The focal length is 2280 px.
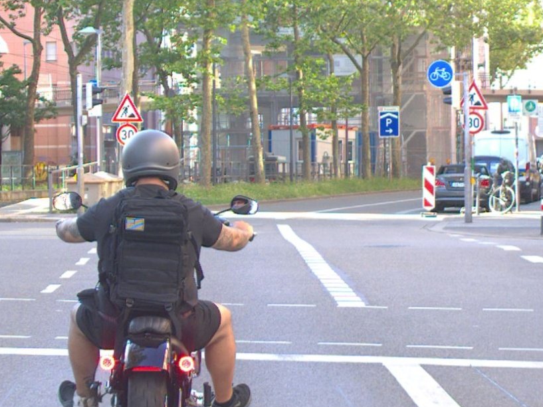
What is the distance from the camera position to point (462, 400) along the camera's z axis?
13844 mm

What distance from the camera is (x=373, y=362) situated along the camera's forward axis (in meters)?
16.1

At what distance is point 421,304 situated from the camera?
21.7m

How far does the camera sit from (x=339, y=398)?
14.0 metres

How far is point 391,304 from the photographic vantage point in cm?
2172

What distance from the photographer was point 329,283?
24.6m

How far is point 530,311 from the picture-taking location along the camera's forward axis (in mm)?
20971
